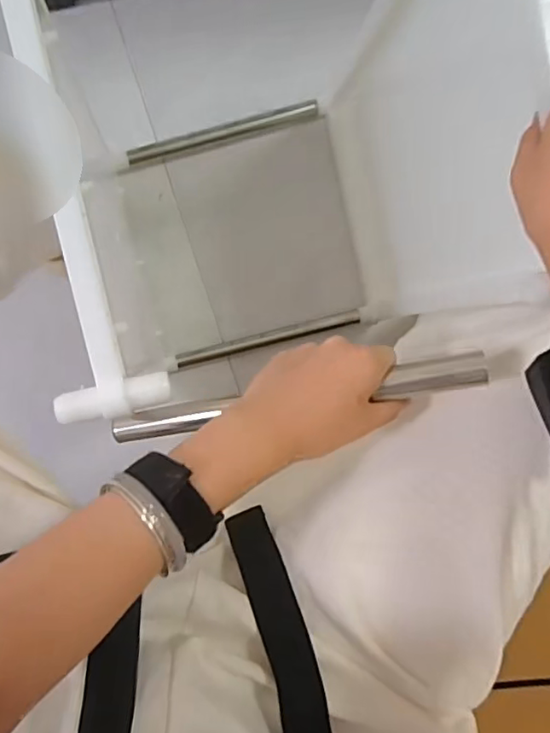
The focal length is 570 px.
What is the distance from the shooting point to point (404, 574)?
0.376 m

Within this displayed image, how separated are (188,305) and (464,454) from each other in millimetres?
495

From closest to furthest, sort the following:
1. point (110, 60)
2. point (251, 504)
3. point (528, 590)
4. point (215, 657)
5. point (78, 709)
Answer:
1. point (78, 709)
2. point (215, 657)
3. point (528, 590)
4. point (251, 504)
5. point (110, 60)

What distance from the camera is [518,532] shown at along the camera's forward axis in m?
0.387

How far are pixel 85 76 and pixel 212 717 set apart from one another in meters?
0.749

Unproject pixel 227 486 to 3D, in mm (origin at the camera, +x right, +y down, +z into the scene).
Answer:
(-28, 66, 299)

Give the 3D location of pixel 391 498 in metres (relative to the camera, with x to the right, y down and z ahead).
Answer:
(0.073, 0.090, 0.389)

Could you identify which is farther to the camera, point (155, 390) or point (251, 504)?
point (251, 504)

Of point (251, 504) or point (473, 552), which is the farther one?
point (251, 504)

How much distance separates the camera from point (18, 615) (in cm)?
23.9

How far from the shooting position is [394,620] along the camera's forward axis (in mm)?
370

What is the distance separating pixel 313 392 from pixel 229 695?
20.0cm

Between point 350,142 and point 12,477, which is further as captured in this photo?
point 350,142

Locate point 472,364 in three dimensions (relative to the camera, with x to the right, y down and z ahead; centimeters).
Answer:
(11.5, 0.2, 37.4)

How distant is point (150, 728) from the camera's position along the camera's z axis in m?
0.296

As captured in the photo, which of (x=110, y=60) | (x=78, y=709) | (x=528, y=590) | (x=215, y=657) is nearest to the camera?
(x=78, y=709)

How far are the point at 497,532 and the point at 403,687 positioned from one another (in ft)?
0.376

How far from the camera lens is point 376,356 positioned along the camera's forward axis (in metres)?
0.364

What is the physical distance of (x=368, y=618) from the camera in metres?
0.368

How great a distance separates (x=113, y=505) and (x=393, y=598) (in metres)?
0.196

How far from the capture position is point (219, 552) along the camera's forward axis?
43.0 cm

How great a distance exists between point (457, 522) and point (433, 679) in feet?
0.337

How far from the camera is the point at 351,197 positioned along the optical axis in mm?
782
